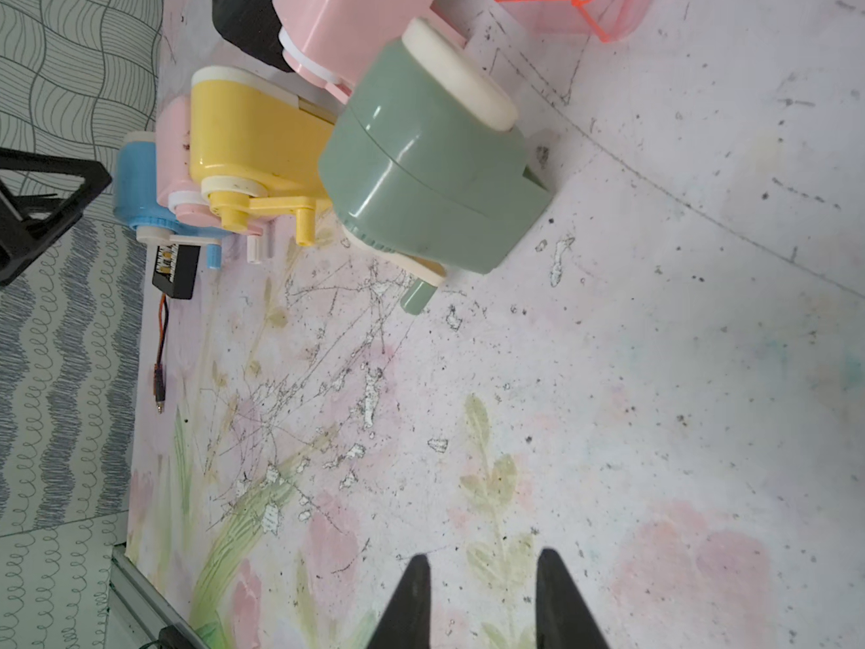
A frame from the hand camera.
How far do the fingertips need to slide left or right to match up with the pink pencil sharpener @ (x=351, y=3)? I need it in centimeters.
left: 5.8 centimeters

How much more forward travel do the fingers need to be level with the pink pencil sharpener @ (x=351, y=3)? I need it in centimeters.
17.4 centimeters

